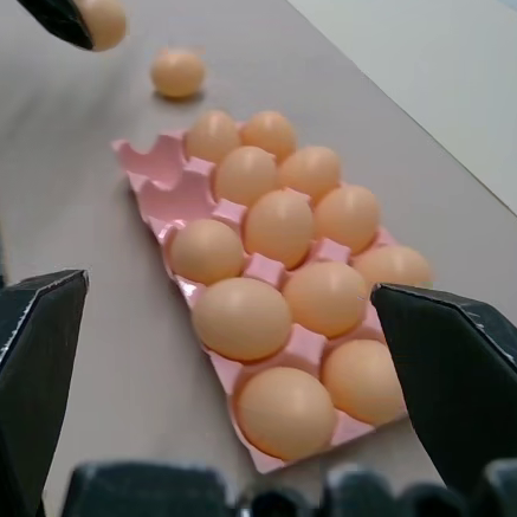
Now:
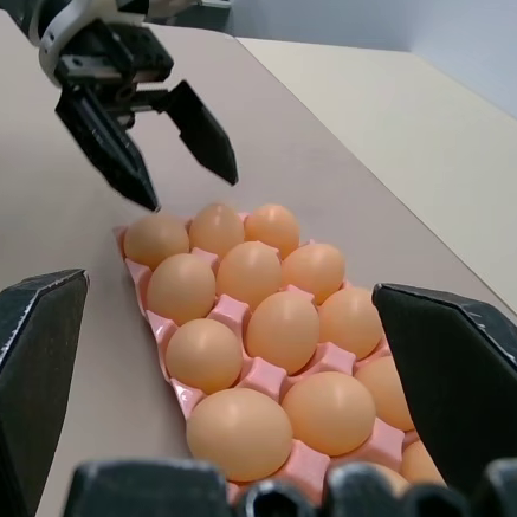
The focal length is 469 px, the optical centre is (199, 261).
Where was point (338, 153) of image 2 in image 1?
[336, 60]
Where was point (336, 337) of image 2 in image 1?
[331, 232]
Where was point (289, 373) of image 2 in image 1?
[286, 267]
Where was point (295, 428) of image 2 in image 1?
[293, 314]
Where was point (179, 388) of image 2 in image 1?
[183, 284]
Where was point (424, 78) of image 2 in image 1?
out of view
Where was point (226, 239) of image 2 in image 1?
[222, 147]
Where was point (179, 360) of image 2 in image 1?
[183, 256]
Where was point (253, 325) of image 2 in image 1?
[251, 225]
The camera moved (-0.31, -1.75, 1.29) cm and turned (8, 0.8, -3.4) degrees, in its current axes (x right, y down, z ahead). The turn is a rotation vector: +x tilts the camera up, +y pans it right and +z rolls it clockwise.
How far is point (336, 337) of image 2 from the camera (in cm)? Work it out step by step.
In image 1: (331, 232)
Lens distortion: small
With the camera's turn undone = (331, 232) rotated by (-8, -0.8, 3.4) degrees = (324, 305)
Disparity in y = 305 - 337 = -32 px
Pixels from centre = 305 - 261 = 44 px
Depth = (focal length * move down - pixels from centre * move ahead) / disparity = (469 * (-1.75) - 44 * 1.29) / (-32) = (-820.75 - 56.76) / (-32) = -877.51 / (-32) = 27.4 cm
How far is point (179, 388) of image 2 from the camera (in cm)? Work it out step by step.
In image 1: (183, 284)
Lens distortion: small
With the camera's turn undone = (183, 284) rotated by (-8, -0.8, 3.4) degrees = (173, 349)
Disparity in y = 349 - 388 = -39 px
Pixels from centre = 349 - 261 = 88 px
Depth = (focal length * move down - pixels from centre * move ahead) / disparity = (469 * (-1.75) - 88 * 1.29) / (-39) = (-820.75 - 113.52) / (-39) = -934.27 / (-39) = 24.0 cm
